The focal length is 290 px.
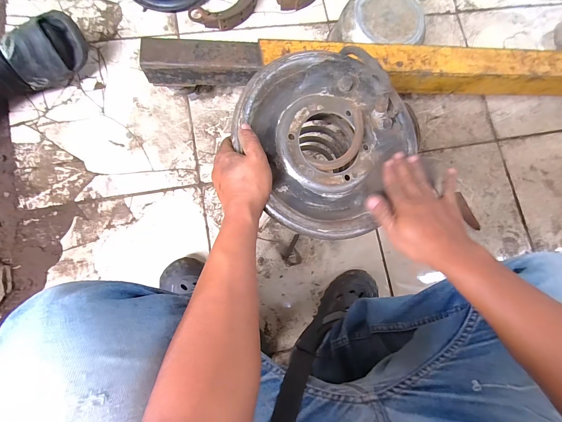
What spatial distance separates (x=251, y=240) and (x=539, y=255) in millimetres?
388

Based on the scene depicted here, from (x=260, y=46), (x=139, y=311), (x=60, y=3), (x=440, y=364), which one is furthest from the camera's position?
(x=60, y=3)

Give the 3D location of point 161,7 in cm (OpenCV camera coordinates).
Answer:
(-30.0, -51.0, 72.0)

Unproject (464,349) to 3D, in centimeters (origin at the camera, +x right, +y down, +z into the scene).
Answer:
(22.0, 16.6, 34.3)

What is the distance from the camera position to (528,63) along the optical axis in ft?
2.069

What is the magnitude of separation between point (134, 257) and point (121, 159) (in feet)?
0.746

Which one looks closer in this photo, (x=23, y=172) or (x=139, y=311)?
(x=139, y=311)

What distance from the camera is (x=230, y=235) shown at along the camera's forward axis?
0.982ft

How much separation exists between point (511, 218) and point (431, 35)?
55.7 centimetres

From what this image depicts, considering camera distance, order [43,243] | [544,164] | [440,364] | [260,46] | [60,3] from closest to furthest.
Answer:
[440,364], [260,46], [43,243], [60,3], [544,164]

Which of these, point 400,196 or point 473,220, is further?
point 473,220

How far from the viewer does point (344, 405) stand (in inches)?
12.75

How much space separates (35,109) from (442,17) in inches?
42.75

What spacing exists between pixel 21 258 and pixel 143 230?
0.840ft

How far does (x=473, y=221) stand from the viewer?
73.7 cm

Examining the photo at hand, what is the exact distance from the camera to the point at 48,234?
2.074 ft

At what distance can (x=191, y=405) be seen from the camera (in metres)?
0.200

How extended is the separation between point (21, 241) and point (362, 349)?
0.737 metres

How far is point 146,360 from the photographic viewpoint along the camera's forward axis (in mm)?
233

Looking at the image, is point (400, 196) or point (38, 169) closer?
point (400, 196)

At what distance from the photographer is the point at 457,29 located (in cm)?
82.0

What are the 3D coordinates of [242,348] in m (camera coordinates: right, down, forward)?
(-0.033, 0.116, 0.243)

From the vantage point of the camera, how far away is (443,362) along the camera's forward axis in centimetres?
34.4
